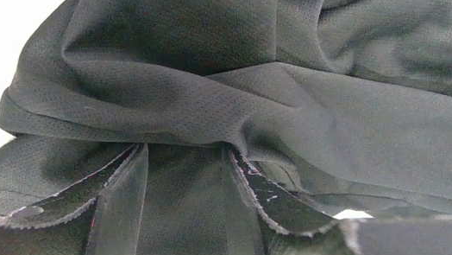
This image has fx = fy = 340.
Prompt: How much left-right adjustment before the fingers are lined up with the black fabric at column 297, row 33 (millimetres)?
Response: Right: 50 mm.

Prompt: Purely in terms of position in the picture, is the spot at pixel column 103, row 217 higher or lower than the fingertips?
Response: Lower.

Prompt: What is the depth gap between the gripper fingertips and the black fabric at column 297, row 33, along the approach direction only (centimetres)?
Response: 4.3 cm.

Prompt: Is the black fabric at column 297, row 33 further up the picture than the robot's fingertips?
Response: Yes.

